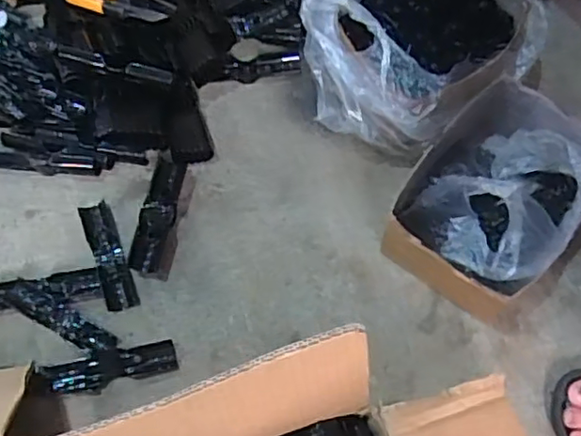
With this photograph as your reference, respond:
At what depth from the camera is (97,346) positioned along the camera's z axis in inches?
25.01

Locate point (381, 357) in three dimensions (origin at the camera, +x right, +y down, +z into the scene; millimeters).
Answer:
(96, 148, 642)

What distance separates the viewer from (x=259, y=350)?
0.649m

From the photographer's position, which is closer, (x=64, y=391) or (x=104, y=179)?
(x=64, y=391)

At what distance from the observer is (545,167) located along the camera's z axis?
0.675 m

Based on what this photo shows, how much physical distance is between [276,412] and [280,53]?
462mm

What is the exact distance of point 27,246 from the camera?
27.15 inches

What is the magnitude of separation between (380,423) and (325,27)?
1.334 feet

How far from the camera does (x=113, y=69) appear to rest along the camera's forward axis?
68.8cm

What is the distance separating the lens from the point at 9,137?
2.298ft

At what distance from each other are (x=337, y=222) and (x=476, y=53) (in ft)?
0.815

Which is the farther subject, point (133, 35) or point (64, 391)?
point (133, 35)

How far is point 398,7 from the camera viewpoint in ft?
2.353

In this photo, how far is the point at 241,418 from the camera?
428mm

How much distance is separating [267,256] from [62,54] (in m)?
0.328

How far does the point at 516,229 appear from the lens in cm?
54.1

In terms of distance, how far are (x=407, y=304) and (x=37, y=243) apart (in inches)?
16.70

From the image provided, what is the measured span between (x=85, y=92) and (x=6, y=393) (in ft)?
1.119

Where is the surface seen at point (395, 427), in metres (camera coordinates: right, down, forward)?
(0.085, 0.170, 0.490)

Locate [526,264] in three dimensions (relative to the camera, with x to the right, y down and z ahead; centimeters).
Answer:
(21.3, 4.3, 55.6)
